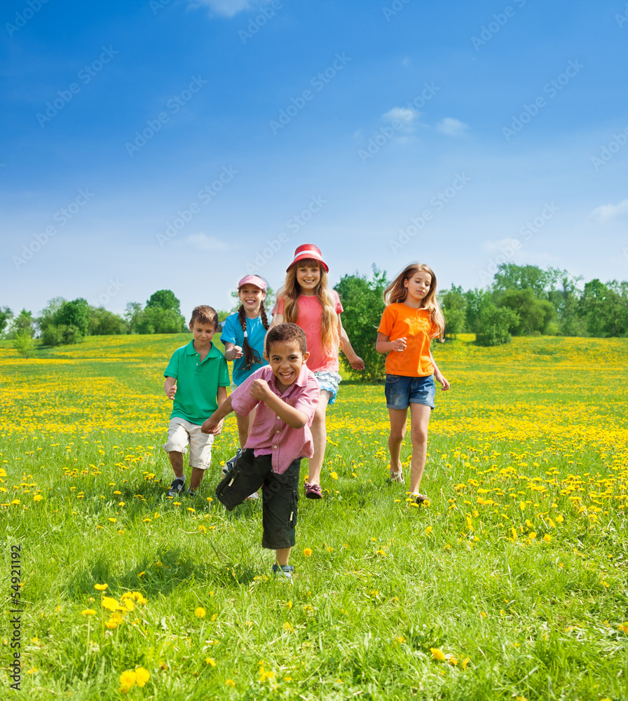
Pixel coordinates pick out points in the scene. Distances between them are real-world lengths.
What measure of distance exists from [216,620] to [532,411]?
45.0 ft

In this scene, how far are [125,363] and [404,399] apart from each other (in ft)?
143

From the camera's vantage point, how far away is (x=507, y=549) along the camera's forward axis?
327cm

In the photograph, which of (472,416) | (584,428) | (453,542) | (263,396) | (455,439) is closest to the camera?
(263,396)

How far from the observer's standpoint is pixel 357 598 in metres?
2.69

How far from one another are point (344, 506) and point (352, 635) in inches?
76.6

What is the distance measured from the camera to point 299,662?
2129 mm

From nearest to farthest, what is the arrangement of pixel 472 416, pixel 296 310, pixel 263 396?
pixel 263 396 < pixel 296 310 < pixel 472 416

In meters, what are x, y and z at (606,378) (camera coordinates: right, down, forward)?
(17.25, 1.67, 28.66)

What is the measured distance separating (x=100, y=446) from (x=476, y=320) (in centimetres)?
7304

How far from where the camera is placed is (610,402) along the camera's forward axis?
55.3 feet

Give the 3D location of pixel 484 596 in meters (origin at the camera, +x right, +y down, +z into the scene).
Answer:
(0.96, 1.38, 2.74)

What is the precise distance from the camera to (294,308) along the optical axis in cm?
450

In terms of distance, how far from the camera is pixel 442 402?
18.4 meters

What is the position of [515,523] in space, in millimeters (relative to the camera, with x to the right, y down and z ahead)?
(1578, 1353, 3807)

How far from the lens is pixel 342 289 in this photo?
38656 mm

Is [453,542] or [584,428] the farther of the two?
[584,428]

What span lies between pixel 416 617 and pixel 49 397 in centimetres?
2147

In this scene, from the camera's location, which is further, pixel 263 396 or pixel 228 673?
pixel 263 396

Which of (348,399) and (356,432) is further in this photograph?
(348,399)

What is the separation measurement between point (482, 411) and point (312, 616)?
42.8 feet

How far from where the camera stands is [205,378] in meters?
4.91

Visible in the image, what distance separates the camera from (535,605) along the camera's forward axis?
2639 millimetres
